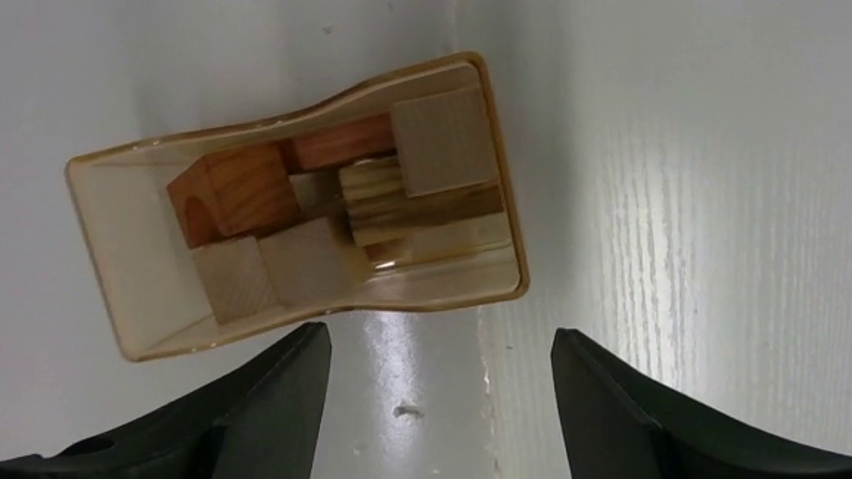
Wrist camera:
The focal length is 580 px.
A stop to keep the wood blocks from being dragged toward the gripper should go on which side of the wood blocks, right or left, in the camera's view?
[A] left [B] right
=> B
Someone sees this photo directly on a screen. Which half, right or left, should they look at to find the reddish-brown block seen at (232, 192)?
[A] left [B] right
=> A
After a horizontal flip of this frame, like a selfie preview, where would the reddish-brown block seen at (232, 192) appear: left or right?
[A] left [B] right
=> B
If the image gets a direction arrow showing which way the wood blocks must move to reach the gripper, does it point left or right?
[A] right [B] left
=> A
